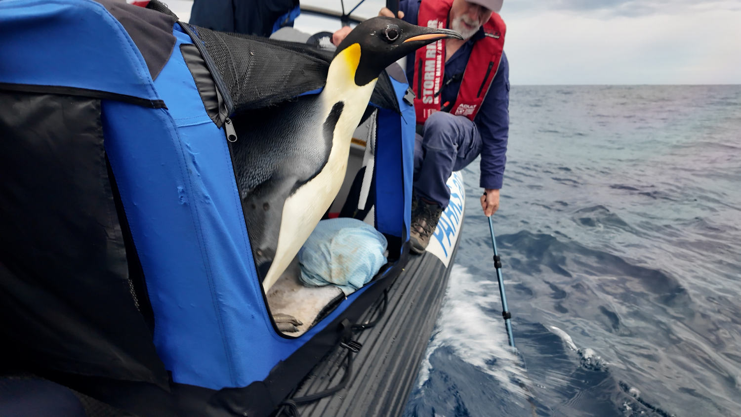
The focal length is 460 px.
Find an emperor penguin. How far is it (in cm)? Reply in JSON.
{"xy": [312, 142], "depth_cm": 132.8}
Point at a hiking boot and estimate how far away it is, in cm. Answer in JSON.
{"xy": [423, 224], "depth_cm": 220.5}
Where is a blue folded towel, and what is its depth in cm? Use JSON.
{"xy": [342, 254], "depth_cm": 152.3}
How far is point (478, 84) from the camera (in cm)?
232.7
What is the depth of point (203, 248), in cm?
96.6
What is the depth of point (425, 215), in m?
2.23
